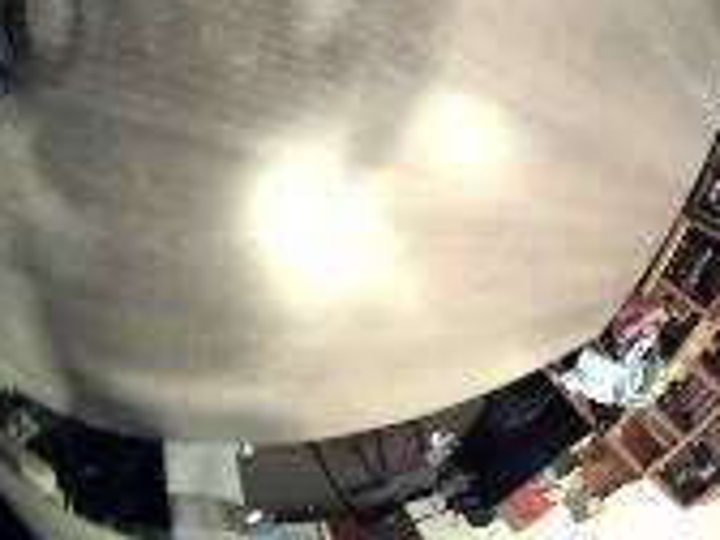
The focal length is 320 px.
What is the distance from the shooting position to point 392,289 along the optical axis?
0.23 m

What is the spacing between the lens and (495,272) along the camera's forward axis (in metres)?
0.25

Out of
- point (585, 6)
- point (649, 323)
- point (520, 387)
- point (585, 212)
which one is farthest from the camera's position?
point (520, 387)

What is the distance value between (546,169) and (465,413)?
2.72 m

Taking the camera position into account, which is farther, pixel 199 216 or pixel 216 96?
pixel 199 216

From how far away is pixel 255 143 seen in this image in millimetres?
145

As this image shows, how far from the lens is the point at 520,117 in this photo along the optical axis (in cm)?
16.1

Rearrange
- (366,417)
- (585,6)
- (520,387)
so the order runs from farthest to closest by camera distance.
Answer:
(520,387) → (366,417) → (585,6)

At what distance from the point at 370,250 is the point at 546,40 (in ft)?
0.55

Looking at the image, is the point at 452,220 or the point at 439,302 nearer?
the point at 452,220

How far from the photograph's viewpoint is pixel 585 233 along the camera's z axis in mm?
257

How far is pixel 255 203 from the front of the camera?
166mm

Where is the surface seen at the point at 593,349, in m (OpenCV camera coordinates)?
(0.852, 0.384, 1.092)

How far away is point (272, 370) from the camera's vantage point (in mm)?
260

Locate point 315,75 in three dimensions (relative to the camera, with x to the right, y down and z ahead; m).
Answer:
(-0.025, -0.083, 0.128)

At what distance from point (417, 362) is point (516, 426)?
2.02 m

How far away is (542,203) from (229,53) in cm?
22.2

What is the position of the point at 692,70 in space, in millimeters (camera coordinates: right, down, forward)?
(325, -168, 161)

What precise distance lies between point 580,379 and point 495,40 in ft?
4.60

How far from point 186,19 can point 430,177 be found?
5.74 inches

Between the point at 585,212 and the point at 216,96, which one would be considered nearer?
the point at 216,96

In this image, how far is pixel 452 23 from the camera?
4.65 inches

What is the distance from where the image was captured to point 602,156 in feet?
0.66
